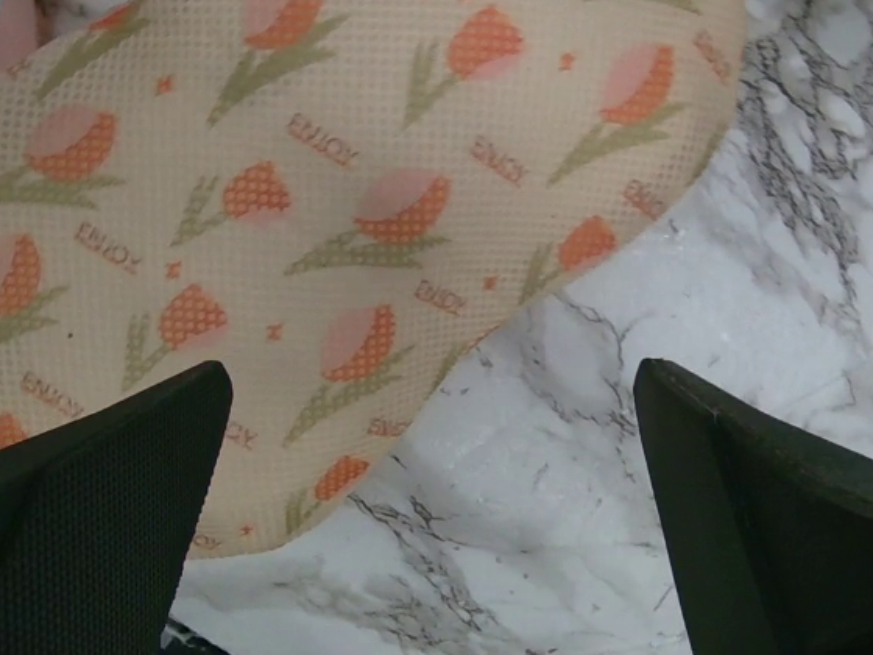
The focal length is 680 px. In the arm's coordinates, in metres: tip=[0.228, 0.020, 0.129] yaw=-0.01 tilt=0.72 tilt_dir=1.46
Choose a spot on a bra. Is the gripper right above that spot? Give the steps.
Bra: at (406, 203)
Spot straight below the gripper: (420, 314)
Error right in the picture: about -0.004 m
Error up in the picture: about 0.036 m
Picture right, in the arm's axes = (cos(yaw), sin(yaw)) = (cos(-0.01), sin(-0.01)) = (1.000, -0.010)
Picture up, in the arm's axes = (-sin(yaw), cos(yaw)) = (0.010, 1.000)
Move = error right * picture right + error up * picture up = -0.004 * (1.000, -0.010) + 0.036 * (0.010, 1.000) = (-0.004, 0.036) m
New position = tip + move = (0.228, 0.020) + (-0.004, 0.036) = (0.224, 0.056) m
Distance to move = sqrt((-0.004)^2 + 0.036^2) = 0.036 m
Lined up (within 0.02 m)? 0.036 >= 0.02, so no
